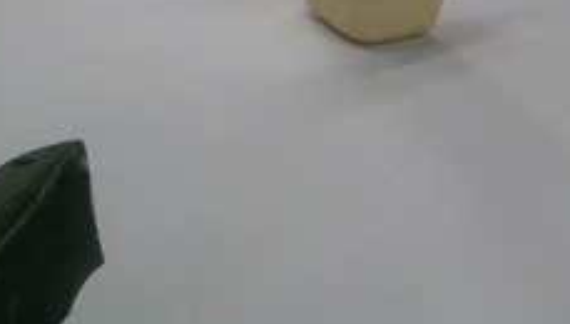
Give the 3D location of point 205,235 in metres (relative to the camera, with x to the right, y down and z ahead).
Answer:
(-0.031, 0.029, 0.215)

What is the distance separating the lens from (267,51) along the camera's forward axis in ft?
1.151

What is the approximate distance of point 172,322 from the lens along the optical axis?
18.3 centimetres

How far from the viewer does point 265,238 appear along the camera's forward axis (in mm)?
218

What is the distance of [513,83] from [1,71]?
31.4 centimetres

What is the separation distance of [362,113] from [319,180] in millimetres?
69

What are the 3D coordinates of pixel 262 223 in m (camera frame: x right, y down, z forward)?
(-0.009, 0.025, 0.225)

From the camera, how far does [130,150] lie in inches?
9.95

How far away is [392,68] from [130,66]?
16.4cm

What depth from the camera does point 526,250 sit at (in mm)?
228

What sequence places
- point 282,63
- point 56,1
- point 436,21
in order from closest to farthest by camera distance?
point 282,63 < point 56,1 < point 436,21

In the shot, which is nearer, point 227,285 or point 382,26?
point 227,285

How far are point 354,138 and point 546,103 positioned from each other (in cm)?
14.2

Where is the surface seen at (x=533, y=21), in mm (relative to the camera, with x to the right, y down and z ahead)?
(215, -121, 454)

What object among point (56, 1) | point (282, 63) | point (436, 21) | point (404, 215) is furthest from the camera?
point (436, 21)

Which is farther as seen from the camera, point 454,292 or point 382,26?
point 382,26

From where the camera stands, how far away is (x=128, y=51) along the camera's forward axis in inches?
13.00

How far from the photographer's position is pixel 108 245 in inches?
8.12

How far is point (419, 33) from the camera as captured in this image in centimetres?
38.8

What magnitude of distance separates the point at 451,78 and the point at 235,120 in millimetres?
154

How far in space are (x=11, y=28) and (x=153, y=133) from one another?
5.78 inches

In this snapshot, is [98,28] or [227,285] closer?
[227,285]

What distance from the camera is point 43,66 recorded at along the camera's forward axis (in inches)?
11.99
